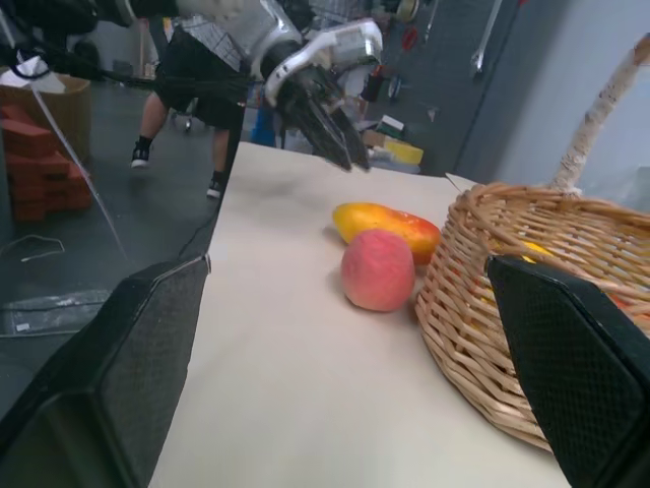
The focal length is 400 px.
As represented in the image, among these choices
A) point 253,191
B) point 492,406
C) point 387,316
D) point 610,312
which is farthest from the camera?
point 253,191

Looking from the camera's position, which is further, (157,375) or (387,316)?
(387,316)

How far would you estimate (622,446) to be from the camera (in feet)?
0.19

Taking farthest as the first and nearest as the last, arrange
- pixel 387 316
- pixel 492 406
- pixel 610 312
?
pixel 387 316 → pixel 492 406 → pixel 610 312

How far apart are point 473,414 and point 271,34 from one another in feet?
1.13

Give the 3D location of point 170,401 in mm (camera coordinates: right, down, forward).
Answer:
(-28, 30, 75)

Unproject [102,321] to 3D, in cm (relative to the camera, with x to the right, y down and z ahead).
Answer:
(-3.4, 1.2, 6.3)

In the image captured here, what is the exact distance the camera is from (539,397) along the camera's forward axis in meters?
0.08

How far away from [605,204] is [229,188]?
1.244ft

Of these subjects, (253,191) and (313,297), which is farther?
(253,191)

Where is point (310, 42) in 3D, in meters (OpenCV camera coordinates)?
(-0.009, -0.180, 0.356)

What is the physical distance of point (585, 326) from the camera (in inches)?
2.55

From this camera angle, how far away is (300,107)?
352 millimetres

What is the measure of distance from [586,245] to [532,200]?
62mm

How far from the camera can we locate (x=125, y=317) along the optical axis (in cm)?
6.3

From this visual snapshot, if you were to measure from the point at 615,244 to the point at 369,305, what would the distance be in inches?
8.36

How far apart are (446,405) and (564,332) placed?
18.6cm

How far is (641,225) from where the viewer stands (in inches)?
11.84

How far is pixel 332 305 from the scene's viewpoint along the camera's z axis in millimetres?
308

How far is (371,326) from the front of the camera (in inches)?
11.45

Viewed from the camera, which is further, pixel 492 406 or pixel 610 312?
pixel 492 406

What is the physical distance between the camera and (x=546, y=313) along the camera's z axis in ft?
0.25
